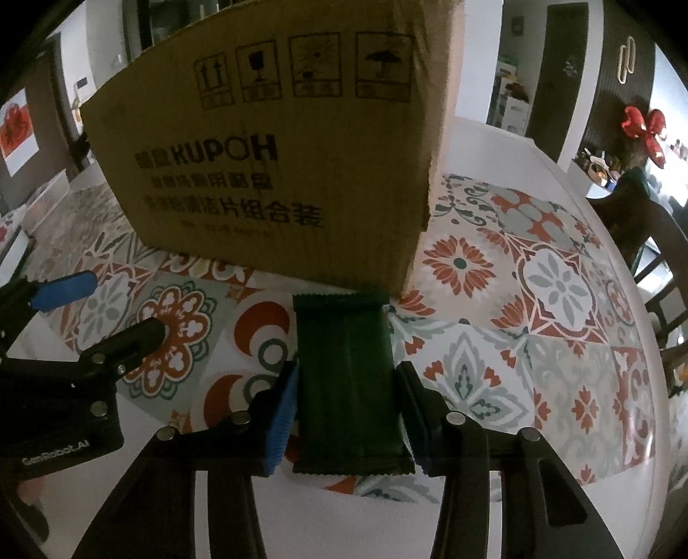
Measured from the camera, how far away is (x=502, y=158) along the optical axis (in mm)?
296

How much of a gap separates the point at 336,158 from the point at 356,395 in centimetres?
9.5

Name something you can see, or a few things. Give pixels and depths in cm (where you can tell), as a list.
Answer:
- chair (668, 231)
- green snack packet (346, 374): 11.4 cm

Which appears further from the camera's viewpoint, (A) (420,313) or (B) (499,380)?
(A) (420,313)

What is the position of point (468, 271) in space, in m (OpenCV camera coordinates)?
(0.082, -0.016, 0.167)

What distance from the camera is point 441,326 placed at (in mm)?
143

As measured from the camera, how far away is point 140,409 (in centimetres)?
10.9

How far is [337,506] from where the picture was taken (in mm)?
88

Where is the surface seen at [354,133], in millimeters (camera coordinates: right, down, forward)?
(2, -55, 78)

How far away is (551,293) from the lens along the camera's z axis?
0.15 meters

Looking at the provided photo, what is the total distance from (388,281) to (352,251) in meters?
0.03

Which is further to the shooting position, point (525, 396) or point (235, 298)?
point (235, 298)

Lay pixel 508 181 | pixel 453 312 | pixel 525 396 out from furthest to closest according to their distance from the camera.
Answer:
1. pixel 508 181
2. pixel 453 312
3. pixel 525 396

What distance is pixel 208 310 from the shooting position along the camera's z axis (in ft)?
0.49

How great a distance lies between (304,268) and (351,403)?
8.0 centimetres

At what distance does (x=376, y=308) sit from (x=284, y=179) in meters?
0.07

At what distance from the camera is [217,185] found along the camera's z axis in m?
0.11

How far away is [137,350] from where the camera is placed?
0.09 metres
